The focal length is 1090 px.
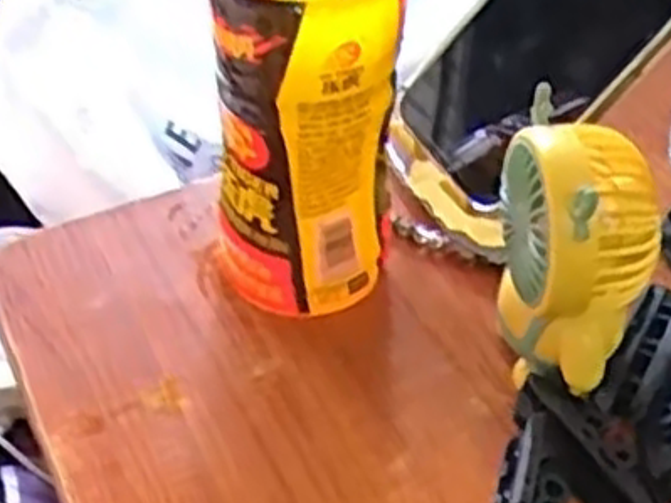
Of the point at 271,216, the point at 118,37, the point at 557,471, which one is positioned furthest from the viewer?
the point at 118,37

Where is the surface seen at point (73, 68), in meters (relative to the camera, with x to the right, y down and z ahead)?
(-0.196, -0.137, 0.813)

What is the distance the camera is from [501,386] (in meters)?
0.427

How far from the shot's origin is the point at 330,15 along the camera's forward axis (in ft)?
1.144

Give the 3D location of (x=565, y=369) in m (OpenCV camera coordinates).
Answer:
(0.085, 0.044, 0.403)

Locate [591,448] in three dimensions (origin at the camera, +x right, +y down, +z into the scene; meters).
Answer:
(0.088, 0.068, 0.378)

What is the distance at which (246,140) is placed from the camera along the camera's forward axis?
1.307ft

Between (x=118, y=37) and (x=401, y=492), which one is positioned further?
(x=118, y=37)

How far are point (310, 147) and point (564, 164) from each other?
8.9cm

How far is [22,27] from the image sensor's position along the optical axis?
0.754 m

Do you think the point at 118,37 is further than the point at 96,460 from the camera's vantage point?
Yes

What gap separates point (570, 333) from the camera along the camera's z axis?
397 mm

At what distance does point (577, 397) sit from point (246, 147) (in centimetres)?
15.4

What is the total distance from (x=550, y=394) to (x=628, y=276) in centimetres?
5.9

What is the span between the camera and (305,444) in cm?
40.6

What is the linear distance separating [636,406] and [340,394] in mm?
110

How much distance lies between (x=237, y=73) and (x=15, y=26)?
0.431 meters

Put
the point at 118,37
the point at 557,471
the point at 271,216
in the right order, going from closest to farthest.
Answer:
the point at 557,471 → the point at 271,216 → the point at 118,37

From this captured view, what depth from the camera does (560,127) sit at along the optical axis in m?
0.381

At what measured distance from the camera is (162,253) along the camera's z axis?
18.66 inches

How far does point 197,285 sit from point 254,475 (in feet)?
0.308

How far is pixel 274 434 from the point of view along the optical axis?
412 millimetres

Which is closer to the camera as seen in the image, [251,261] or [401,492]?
[401,492]
